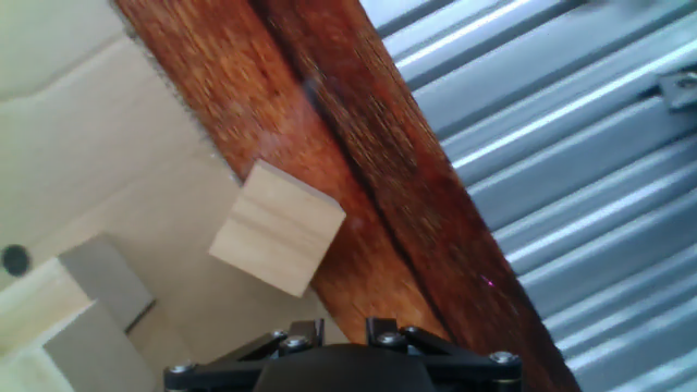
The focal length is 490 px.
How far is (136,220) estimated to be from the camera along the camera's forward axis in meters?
0.35

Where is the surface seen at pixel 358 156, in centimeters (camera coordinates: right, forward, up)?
(0.5, 33.6, 2.4)

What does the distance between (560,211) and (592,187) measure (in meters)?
0.03

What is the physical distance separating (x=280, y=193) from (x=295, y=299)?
0.332 feet

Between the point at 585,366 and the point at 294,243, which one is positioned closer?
the point at 294,243

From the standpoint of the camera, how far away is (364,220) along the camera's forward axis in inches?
13.50

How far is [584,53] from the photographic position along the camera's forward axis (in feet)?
1.03

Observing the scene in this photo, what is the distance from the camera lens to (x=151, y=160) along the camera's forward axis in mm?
344

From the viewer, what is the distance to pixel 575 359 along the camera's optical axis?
0.35 meters

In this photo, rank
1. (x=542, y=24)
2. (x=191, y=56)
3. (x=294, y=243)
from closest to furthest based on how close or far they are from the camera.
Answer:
(x=294, y=243), (x=542, y=24), (x=191, y=56)

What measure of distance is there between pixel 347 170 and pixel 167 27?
6.09 inches

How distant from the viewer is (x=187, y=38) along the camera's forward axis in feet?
1.09

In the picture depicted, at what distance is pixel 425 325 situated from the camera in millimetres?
349

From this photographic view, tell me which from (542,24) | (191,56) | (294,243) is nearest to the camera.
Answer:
(294,243)

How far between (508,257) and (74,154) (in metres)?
0.31

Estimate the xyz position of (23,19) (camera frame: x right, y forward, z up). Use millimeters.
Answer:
(-223, 335, 117)

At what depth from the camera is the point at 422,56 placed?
323 millimetres

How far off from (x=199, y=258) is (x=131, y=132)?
0.328ft

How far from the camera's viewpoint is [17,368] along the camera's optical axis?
243 millimetres

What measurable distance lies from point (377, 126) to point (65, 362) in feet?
0.73

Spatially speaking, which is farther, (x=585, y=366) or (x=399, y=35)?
(x=585, y=366)

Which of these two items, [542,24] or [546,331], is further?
[546,331]

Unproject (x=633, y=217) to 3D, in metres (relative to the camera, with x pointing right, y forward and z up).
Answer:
(0.187, 0.328, -0.017)
